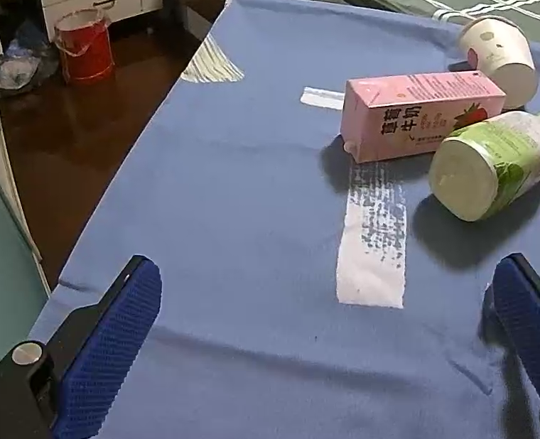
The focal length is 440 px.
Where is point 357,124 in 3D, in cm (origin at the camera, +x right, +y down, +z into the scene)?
(6.1, -6.5, 29.4)

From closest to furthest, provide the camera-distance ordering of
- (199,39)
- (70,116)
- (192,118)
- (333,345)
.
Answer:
(333,345) → (192,118) → (70,116) → (199,39)

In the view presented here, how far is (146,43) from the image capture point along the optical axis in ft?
6.232

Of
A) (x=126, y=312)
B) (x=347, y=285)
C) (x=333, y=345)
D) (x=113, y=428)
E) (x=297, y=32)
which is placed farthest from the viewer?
(x=297, y=32)

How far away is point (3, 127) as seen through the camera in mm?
1500

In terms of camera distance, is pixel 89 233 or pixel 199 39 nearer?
pixel 89 233

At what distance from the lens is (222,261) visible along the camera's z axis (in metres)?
0.255

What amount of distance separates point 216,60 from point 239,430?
32.3 centimetres

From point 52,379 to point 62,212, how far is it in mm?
1321

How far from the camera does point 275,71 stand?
38.8cm

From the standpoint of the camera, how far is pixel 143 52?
184.8 cm

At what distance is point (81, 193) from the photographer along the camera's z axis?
1.305 metres

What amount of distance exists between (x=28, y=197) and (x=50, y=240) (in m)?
0.212

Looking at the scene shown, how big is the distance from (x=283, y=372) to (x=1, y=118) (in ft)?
5.889

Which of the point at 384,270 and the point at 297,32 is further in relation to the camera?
the point at 297,32

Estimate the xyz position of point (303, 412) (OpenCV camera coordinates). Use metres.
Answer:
(0.013, 0.094, 0.197)

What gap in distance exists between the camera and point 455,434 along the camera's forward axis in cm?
18.5

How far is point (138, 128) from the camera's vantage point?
150.2cm

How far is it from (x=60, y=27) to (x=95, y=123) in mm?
496

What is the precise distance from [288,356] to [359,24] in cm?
36.9

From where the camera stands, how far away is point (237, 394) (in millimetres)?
203

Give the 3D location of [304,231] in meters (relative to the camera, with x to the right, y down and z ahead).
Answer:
(0.021, 0.007, 0.270)
